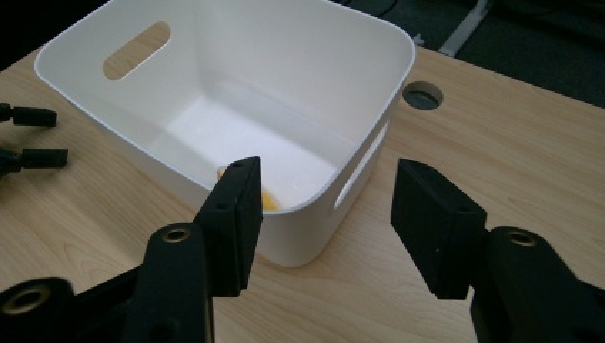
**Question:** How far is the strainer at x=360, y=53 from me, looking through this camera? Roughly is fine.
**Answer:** I can't tell, because I don't see any strainer.

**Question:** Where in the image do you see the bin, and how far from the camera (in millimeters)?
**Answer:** x=357, y=86, 295 millimetres

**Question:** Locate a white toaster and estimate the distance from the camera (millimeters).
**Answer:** No white toaster in view, so I can't say.

